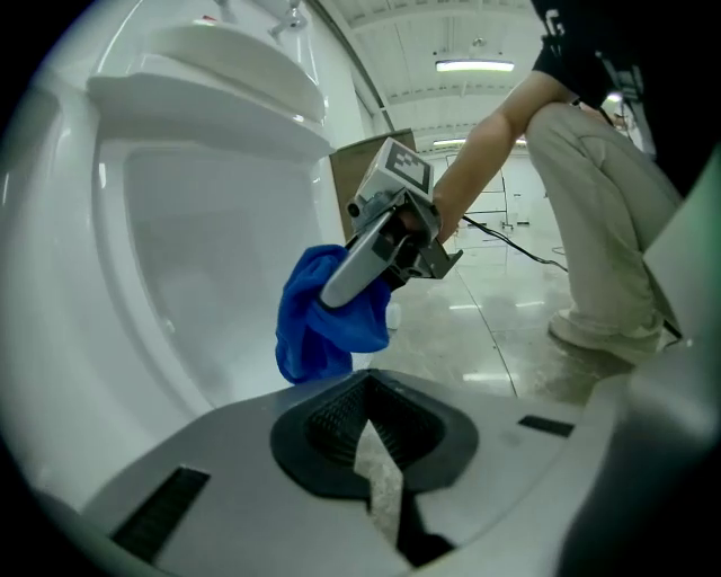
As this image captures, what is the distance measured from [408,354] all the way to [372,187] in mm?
316

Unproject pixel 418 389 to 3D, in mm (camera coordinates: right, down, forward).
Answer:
(29, 53, 78)

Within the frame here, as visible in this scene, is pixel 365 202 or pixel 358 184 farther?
pixel 358 184

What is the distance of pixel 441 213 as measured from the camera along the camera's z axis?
0.19m

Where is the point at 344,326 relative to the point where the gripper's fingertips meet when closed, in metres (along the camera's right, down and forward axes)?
(-0.023, -0.021, 0.026)

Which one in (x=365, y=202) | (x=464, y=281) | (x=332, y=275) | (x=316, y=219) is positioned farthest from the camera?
(x=464, y=281)

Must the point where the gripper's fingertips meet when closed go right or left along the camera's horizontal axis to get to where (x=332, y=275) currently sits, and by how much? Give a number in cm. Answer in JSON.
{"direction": "left", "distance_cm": 3.1}

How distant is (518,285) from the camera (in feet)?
1.64

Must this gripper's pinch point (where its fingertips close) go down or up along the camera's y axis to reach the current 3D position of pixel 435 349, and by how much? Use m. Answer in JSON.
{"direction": "down", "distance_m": 0.082}

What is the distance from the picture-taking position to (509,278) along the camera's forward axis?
22.65 inches

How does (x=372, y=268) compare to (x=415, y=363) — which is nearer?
(x=372, y=268)

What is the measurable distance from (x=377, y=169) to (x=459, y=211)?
0.423ft

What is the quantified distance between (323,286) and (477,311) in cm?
46.9

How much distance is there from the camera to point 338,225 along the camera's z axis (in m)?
0.93

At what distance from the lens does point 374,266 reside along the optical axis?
142 millimetres

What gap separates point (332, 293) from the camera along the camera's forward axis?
0.434 feet

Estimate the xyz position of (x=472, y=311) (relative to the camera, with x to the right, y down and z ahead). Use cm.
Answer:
(31.4, 7.1, 43.3)

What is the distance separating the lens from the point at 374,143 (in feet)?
2.32

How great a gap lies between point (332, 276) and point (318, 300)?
0.02m

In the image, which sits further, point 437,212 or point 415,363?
point 415,363

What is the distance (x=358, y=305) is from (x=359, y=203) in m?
0.12

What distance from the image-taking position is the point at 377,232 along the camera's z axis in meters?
0.14

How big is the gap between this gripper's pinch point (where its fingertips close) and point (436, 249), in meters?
0.14

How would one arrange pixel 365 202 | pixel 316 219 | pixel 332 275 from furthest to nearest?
pixel 316 219, pixel 365 202, pixel 332 275

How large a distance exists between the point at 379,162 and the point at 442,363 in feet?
1.10

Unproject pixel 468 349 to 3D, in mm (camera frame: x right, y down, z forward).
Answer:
(219, 131, 308)

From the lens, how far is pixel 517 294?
44.9 centimetres
